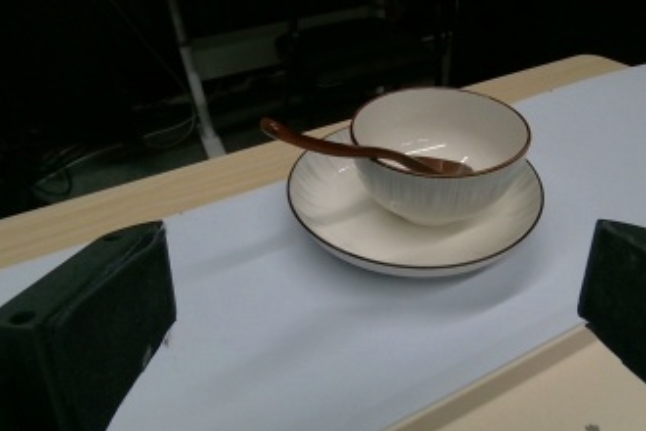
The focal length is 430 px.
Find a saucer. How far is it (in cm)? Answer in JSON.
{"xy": [378, 241], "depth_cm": 29.5}
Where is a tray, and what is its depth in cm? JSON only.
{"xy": [560, 414], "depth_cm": 20.7}
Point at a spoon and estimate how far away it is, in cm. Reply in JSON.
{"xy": [296, 138], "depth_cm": 20.3}
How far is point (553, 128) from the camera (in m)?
0.410
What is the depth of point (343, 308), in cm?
26.3
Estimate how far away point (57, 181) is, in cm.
155.7
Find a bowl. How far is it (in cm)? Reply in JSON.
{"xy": [455, 124], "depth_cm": 31.6}
